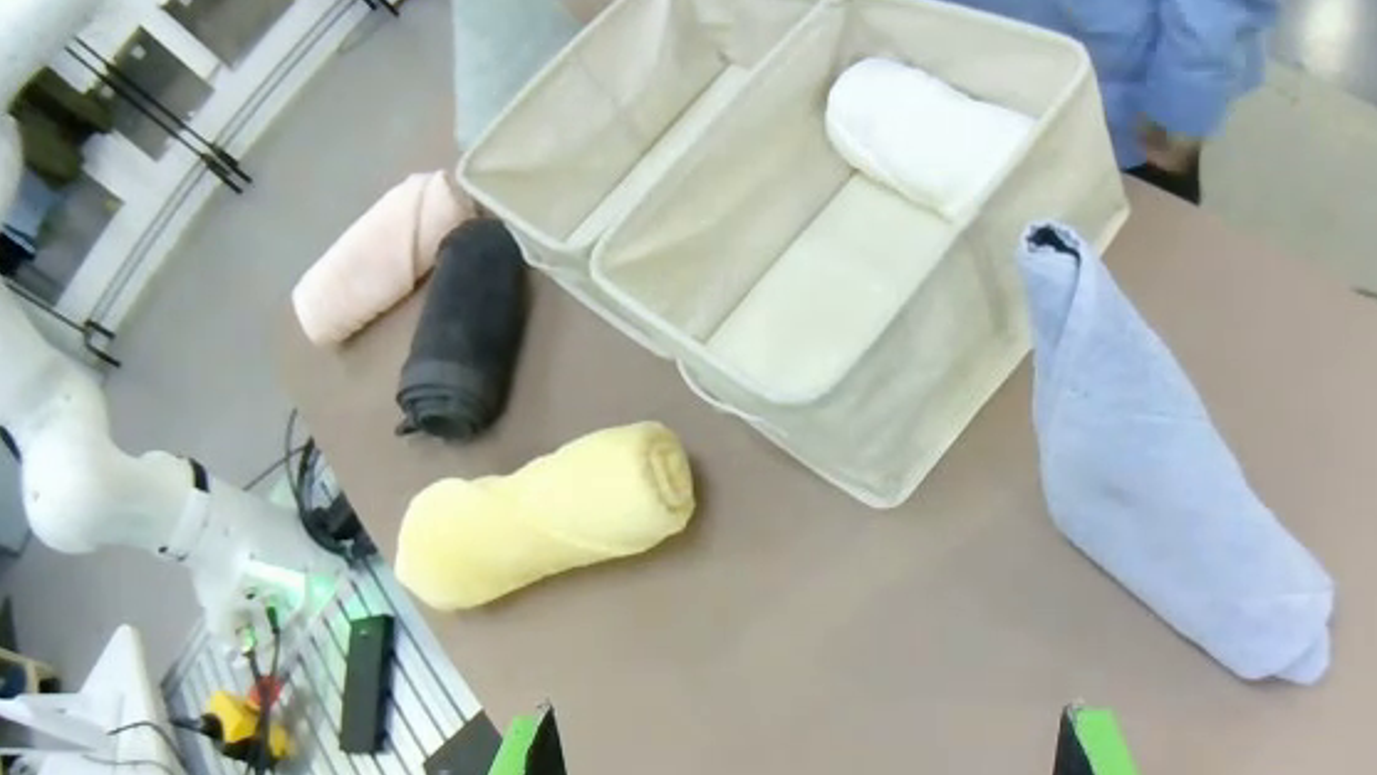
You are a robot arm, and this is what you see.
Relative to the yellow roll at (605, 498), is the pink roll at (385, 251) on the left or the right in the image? Left
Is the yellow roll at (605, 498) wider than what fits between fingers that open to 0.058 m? Yes
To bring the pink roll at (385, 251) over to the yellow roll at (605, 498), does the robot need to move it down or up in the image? Down
